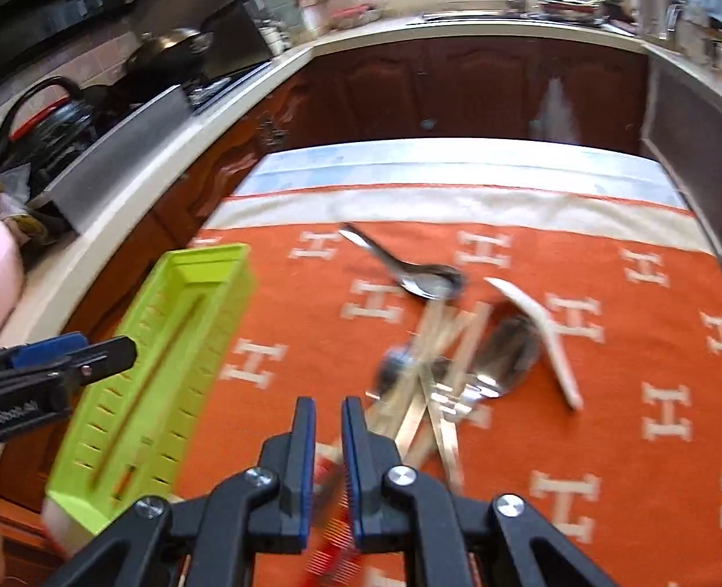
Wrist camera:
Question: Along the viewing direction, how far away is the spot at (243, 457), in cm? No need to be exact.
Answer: Maybe 24 centimetres.

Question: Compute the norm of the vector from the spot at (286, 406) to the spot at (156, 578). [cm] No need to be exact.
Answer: My estimate is 22 centimetres.

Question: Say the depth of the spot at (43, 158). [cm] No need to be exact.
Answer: Its depth is about 38 centimetres.

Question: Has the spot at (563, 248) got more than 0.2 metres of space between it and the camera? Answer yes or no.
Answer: Yes.

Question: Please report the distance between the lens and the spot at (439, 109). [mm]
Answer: Roughly 1016 millimetres from the viewpoint.

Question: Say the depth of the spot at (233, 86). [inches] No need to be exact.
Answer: Close to 28 inches.

